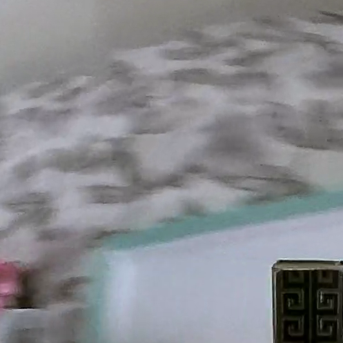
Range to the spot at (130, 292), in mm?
approximately 237 millimeters

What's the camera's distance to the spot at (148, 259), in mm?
approximately 243 millimeters

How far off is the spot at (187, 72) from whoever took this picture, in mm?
approximately 382 millimeters

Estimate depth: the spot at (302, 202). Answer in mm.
approximately 202 millimeters

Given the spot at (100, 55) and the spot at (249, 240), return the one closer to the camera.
the spot at (249, 240)

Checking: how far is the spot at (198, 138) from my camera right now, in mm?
approximately 305 millimeters

